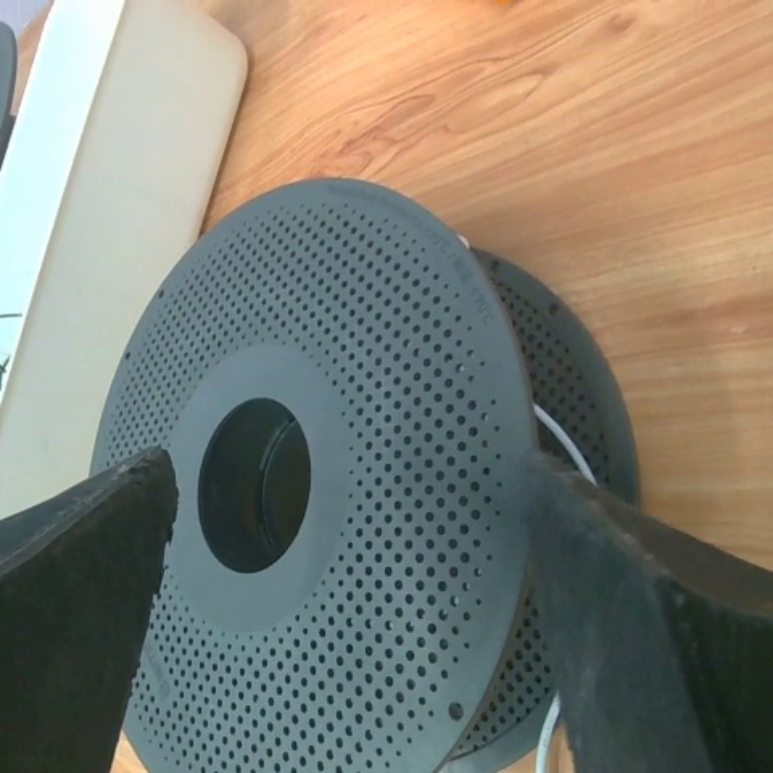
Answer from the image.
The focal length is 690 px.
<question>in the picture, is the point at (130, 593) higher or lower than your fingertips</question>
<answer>lower</answer>
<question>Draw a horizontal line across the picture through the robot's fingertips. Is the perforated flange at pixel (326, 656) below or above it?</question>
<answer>below</answer>
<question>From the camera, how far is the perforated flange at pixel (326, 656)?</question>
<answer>roughly 178 millimetres</answer>
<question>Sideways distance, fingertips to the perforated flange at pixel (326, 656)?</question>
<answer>left 6 millimetres</answer>
